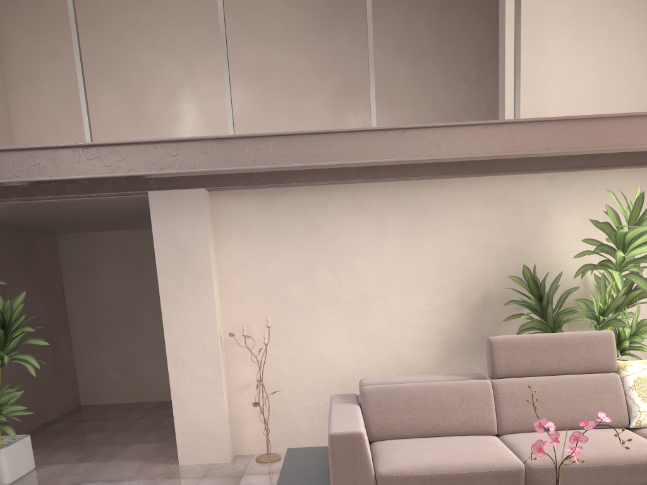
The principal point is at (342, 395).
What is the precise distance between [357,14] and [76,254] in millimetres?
3981

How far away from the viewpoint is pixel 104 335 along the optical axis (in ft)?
22.4

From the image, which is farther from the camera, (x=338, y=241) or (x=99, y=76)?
(x=99, y=76)

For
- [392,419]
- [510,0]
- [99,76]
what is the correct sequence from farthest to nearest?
[99,76] → [510,0] → [392,419]

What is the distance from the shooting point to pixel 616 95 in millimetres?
4180

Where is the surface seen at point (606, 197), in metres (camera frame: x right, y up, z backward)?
(1.95, 1.46, -4.23)

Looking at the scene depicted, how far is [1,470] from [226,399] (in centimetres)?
168

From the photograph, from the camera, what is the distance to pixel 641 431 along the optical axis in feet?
11.0

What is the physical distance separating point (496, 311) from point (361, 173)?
1.44 metres

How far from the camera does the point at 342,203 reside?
4.23 m

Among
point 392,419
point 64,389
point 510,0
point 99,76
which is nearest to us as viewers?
point 392,419

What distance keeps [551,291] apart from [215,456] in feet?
9.08

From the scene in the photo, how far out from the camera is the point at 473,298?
437 centimetres

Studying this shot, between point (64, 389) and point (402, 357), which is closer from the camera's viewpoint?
point (402, 357)

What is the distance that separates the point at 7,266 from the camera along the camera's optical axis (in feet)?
18.3

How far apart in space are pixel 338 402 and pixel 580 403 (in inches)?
57.6

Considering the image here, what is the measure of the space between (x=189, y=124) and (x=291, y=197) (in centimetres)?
236

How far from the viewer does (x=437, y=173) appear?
13.7 feet

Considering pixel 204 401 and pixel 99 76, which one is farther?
pixel 99 76

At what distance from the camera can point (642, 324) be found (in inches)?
152

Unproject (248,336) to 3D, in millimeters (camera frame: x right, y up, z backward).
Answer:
(-715, 449, -4345)

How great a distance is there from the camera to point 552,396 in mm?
3450

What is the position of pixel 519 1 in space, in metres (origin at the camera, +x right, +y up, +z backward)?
(1.03, 2.29, -3.33)
